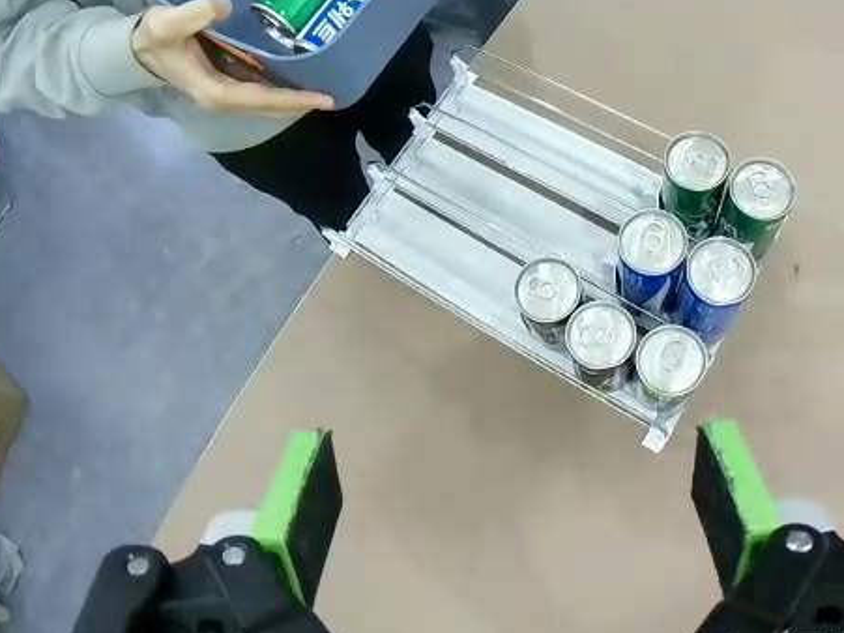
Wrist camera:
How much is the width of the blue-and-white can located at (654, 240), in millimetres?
46
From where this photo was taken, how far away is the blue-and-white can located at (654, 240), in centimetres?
48.6
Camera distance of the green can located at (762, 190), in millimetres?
489
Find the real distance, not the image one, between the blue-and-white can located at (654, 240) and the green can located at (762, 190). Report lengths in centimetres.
9.4
